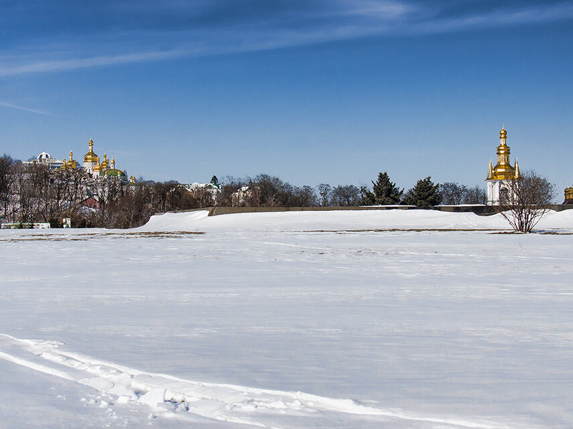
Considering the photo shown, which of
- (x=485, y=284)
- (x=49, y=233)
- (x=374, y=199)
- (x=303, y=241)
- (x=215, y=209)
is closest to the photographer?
(x=485, y=284)

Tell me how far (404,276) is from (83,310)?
23.6 feet

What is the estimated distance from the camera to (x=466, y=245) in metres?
24.1

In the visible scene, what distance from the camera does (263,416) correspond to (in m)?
4.26

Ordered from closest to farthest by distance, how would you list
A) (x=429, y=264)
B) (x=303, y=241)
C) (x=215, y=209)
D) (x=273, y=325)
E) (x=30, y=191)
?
(x=273, y=325)
(x=429, y=264)
(x=303, y=241)
(x=215, y=209)
(x=30, y=191)

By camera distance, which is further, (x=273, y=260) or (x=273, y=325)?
(x=273, y=260)

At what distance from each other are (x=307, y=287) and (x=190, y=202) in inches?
2698

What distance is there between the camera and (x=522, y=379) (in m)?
5.18

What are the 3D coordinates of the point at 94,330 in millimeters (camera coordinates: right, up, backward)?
(-2277, -1378, -7358)

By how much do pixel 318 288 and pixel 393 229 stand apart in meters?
26.9

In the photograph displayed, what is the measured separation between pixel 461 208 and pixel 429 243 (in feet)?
80.1

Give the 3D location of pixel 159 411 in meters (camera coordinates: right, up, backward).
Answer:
(-0.89, -1.38, -4.36)

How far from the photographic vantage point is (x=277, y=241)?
27.0 m

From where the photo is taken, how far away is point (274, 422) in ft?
13.6

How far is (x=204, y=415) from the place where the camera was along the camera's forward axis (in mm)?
4286

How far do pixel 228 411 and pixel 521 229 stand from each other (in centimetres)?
3370

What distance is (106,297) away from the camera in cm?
1038

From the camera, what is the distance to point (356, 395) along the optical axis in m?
4.72

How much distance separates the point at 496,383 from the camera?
5060mm

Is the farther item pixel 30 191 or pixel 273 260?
pixel 30 191

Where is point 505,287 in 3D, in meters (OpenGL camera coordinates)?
(4.00, -1.33, -11.53)

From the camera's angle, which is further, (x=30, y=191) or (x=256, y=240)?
(x=30, y=191)

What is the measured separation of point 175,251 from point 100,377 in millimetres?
16759
